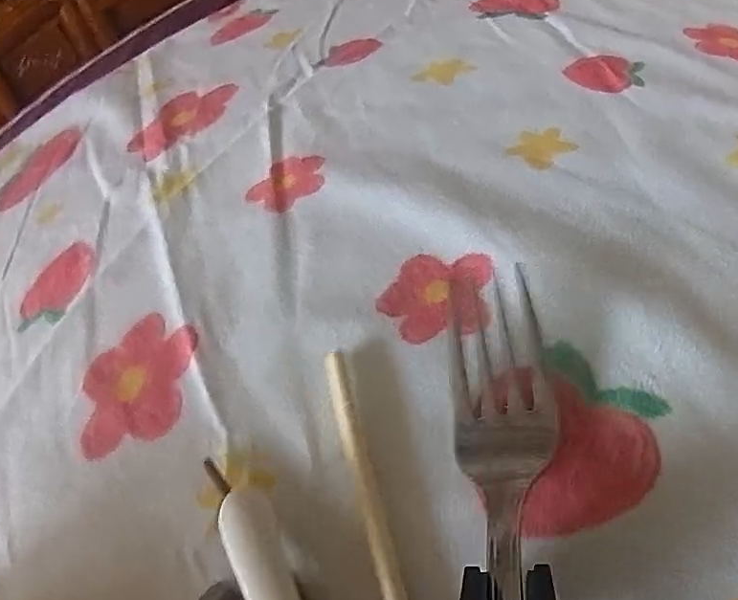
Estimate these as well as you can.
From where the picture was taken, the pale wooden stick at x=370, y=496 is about 14.0 centimeters away.
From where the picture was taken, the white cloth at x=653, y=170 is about 18.4 centimeters away.
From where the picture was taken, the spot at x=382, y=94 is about 26.0 centimeters away.
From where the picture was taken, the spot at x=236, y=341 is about 18.8 centimeters away.
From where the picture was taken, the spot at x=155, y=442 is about 17.4 centimeters away.
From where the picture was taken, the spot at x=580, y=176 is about 19.1 centimeters away.
